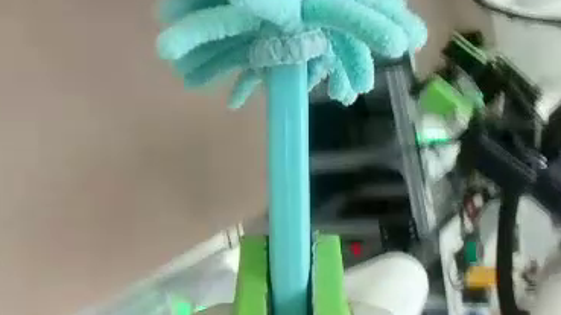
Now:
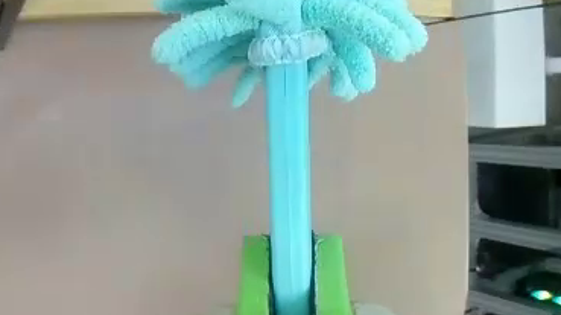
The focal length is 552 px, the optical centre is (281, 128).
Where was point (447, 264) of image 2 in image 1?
hidden
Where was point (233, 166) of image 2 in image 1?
[116, 60]
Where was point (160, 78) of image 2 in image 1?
out of view
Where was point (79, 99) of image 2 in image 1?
[4, 12]
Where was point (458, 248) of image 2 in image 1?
hidden
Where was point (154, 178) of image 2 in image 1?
[63, 71]
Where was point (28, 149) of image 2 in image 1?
out of view
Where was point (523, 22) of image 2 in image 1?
out of view
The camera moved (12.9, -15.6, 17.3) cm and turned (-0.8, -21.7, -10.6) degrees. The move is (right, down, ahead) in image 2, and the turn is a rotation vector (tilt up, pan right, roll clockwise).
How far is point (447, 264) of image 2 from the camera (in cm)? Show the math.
Match in image 1: hidden, so can't triangulate
Depth ≈ 76.3 cm
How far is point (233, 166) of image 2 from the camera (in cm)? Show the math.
Match in image 1: (116, 60)
Lens distortion: too large to triangulate
Depth ≈ 57.8 cm
